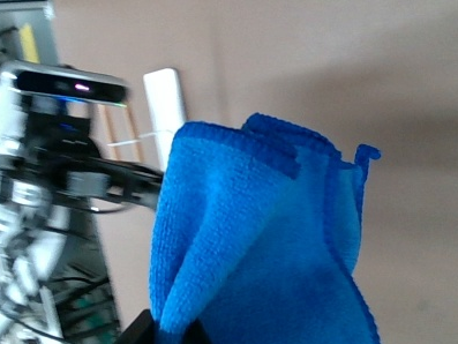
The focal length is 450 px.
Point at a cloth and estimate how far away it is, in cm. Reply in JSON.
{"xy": [222, 264], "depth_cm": 13.9}
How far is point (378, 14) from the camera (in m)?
0.506
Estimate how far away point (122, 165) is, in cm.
40.7
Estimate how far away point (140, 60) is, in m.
0.955
